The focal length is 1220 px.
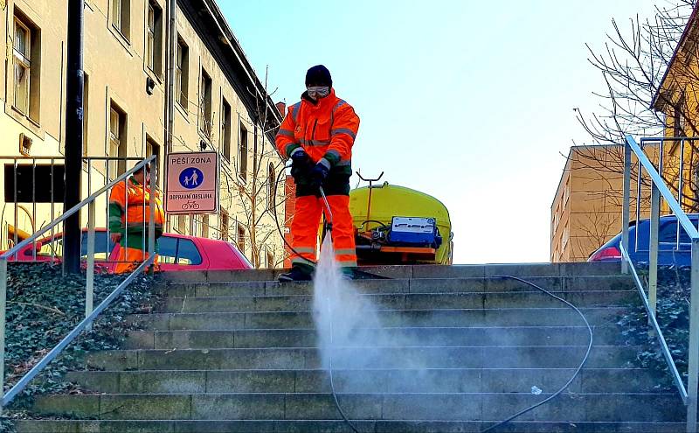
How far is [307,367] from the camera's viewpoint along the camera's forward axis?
817 cm

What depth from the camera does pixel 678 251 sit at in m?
9.73

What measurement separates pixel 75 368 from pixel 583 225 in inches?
2300

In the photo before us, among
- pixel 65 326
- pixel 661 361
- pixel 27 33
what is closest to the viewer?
pixel 661 361

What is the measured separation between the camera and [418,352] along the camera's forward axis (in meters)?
8.16

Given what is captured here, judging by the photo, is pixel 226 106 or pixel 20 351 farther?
pixel 226 106

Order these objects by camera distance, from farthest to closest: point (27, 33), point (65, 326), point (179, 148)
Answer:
1. point (179, 148)
2. point (27, 33)
3. point (65, 326)

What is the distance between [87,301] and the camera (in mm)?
8875

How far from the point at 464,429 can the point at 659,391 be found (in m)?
1.25

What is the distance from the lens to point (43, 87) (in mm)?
20859

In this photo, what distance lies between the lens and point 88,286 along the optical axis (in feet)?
29.1

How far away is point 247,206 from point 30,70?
1418 centimetres

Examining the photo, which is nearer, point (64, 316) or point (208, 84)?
point (64, 316)

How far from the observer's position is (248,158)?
3988cm

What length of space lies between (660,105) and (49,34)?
34.2 ft

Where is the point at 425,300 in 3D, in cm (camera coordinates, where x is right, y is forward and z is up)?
(57, 916, -63)

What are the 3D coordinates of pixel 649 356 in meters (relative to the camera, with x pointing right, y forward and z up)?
(1.91, 7.78, -0.89)

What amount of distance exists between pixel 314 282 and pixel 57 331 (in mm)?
2004

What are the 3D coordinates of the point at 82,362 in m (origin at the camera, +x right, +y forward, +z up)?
(-1.83, 8.39, -1.00)

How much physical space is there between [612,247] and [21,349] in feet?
24.2

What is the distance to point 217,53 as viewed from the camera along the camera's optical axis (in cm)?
3575

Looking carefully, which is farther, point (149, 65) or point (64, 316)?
point (149, 65)

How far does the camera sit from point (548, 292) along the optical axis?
905 cm
